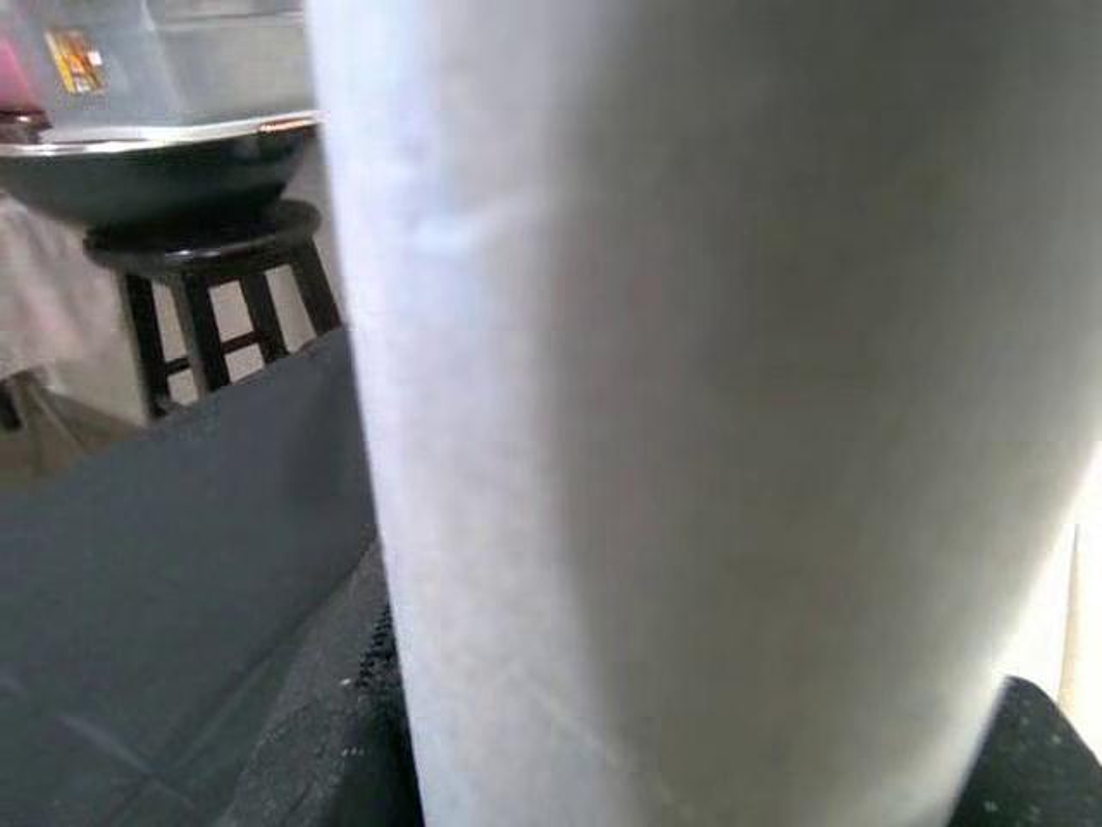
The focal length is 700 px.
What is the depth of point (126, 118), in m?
0.73
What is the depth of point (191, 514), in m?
0.30
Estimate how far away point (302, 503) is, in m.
0.30
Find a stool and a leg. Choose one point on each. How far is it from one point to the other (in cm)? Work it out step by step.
Stool: at (190, 257), depth ≈ 79.7 cm
Leg: at (307, 267), depth ≈ 89.0 cm
Offset across the image ≈ 10.3 cm
Depth offset = 89.0 - 79.7 = 9.3 cm
Straight-line distance = √(offset across the image² + depth offset²) = √(10.3² + 9.3²) = 13.9 cm
